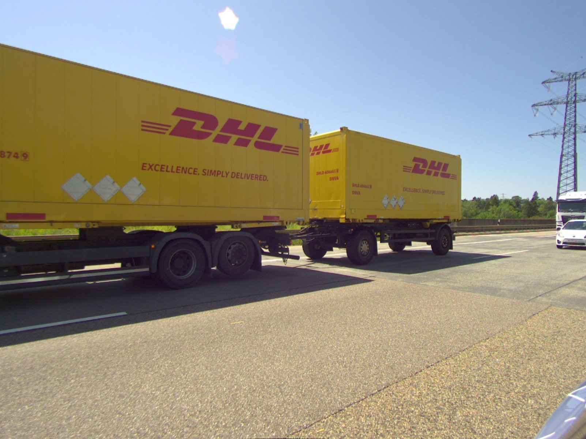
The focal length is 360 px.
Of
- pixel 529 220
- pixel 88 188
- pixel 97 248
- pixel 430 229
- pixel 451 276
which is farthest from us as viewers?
pixel 529 220

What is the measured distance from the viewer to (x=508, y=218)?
41.0m

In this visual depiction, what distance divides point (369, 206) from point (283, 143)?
377 cm

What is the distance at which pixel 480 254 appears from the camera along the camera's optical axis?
1464 centimetres

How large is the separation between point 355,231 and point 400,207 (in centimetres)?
212

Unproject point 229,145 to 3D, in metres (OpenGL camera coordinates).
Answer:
(-1.41, 1.58, -8.04)

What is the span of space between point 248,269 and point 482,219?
114 ft

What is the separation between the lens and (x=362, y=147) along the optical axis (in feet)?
36.4

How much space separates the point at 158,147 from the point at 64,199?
1.87 meters

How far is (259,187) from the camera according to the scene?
28.2ft

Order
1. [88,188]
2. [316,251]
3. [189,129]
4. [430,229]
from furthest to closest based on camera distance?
[430,229] > [316,251] > [189,129] > [88,188]

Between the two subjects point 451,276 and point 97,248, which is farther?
point 451,276

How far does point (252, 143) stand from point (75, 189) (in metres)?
3.76

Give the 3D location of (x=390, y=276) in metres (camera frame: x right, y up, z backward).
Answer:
(2.40, -1.35, -9.05)

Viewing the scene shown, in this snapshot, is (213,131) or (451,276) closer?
(213,131)

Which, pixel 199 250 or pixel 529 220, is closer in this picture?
pixel 199 250

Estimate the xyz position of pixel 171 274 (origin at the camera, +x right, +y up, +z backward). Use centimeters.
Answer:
(-242, -106, -719)

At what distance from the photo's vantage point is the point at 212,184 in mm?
7797

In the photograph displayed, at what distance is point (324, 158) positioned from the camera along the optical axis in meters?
11.4

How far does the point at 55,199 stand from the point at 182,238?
90.7 inches

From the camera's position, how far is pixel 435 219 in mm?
14176

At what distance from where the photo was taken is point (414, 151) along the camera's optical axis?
1301 centimetres

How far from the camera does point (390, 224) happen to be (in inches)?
520
